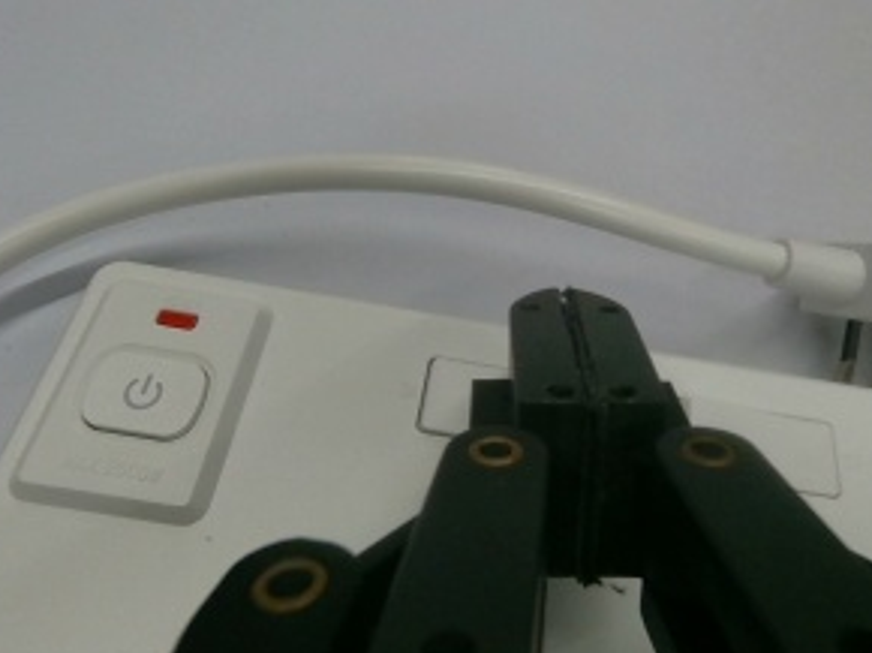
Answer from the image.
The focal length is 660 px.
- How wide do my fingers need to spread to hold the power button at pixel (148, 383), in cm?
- 1.8 cm.
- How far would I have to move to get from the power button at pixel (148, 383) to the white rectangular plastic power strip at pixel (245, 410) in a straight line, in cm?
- 1.5 cm.
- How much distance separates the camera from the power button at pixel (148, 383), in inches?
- 4.1 in.
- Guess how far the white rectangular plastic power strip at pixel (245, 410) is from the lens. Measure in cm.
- 10.7 cm.
